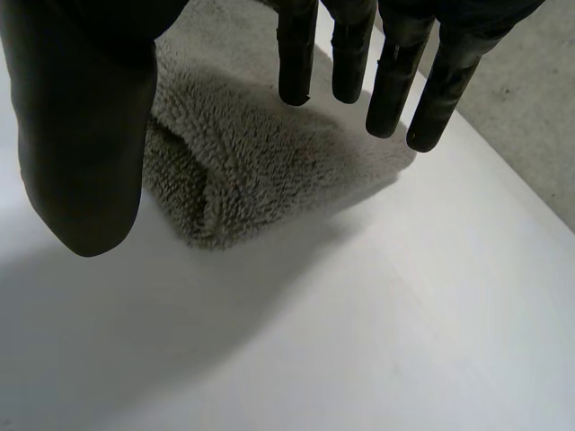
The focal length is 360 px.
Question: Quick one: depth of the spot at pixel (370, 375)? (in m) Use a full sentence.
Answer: The camera sees the spot at pixel (370, 375) at a depth of 0.156 metres.

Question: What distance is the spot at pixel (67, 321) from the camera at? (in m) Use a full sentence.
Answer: Along the camera's viewing axis, the spot at pixel (67, 321) is 0.109 metres out.

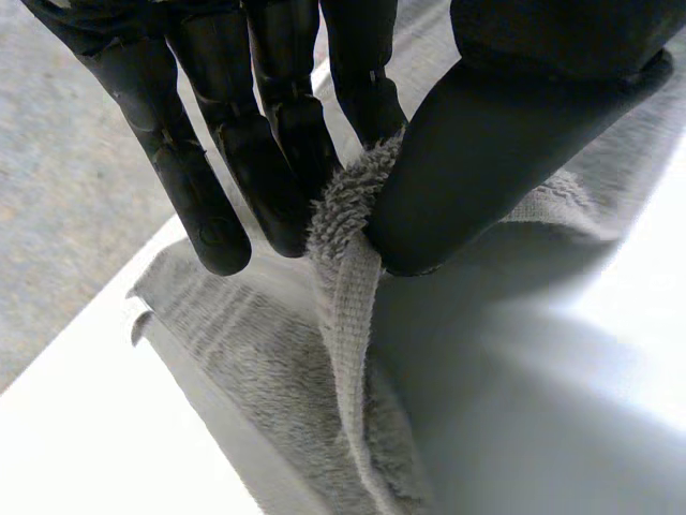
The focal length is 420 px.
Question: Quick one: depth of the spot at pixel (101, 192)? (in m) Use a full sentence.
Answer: The camera sees the spot at pixel (101, 192) at a depth of 0.539 metres.

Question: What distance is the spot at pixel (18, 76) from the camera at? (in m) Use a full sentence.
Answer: Along the camera's viewing axis, the spot at pixel (18, 76) is 0.476 metres out.

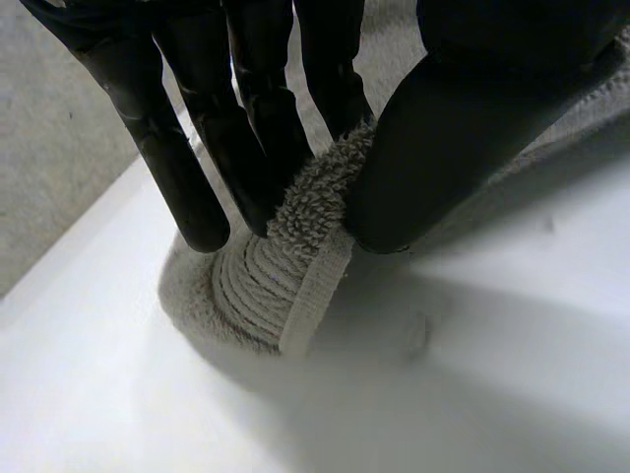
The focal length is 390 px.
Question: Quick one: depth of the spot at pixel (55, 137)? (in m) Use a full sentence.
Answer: The camera sees the spot at pixel (55, 137) at a depth of 0.524 metres.

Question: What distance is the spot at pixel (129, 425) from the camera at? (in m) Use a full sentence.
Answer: Along the camera's viewing axis, the spot at pixel (129, 425) is 0.200 metres out.

